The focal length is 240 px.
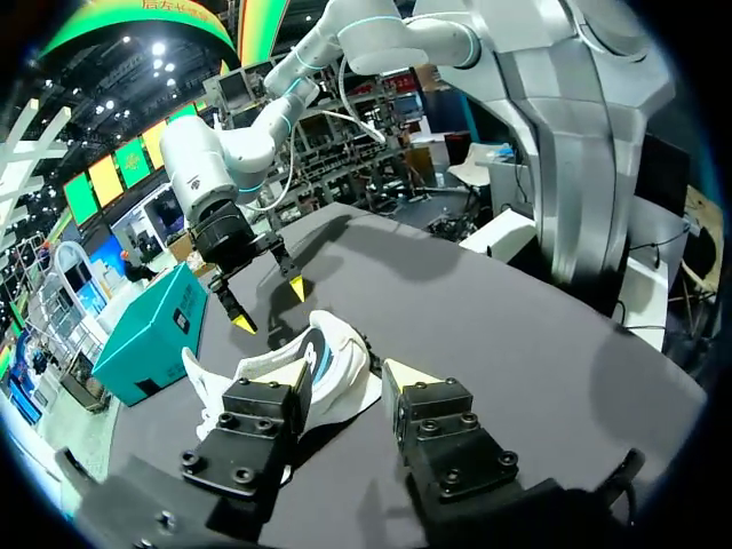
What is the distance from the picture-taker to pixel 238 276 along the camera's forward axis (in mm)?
740

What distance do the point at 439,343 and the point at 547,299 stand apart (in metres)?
0.180

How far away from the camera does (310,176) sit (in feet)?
7.622

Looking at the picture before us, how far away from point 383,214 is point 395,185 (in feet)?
1.923

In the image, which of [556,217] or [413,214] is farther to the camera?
[413,214]

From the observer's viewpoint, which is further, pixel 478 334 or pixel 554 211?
pixel 554 211

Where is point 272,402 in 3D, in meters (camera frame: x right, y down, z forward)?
(-0.031, 0.047, 0.076)

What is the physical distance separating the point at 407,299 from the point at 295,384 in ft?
1.041

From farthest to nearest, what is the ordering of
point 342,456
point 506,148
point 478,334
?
point 506,148
point 478,334
point 342,456

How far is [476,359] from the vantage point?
25.9 centimetres

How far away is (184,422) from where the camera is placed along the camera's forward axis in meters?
0.293

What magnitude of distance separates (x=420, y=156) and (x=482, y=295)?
134.65 inches

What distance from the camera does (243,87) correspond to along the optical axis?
1583 mm

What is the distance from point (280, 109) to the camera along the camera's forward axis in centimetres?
45.9

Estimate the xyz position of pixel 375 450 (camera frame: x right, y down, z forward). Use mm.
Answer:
(20, 190, 210)

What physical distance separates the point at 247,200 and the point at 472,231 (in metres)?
1.543

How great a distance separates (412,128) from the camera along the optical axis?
4.679 m

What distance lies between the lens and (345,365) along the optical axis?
0.221m

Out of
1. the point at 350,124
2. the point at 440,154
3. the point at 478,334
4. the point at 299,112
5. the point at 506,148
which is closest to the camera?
the point at 478,334

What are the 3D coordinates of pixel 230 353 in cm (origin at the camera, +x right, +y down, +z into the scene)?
(-25.5, 16.2, 42.1)

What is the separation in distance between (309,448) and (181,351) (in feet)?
1.158

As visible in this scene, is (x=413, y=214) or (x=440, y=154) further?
(x=440, y=154)

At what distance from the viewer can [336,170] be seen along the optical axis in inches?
94.42
